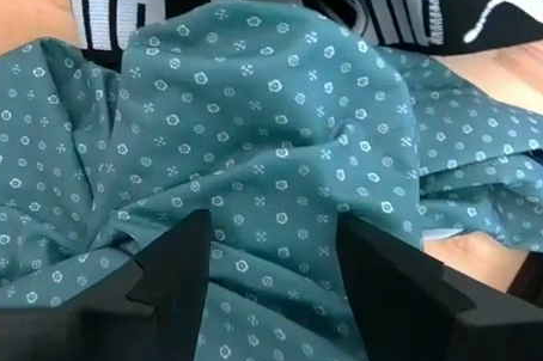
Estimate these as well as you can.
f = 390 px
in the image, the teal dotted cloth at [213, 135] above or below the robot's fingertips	above
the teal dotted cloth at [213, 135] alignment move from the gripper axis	18 millimeters left / 24 millimeters up
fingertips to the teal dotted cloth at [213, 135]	32 millimeters
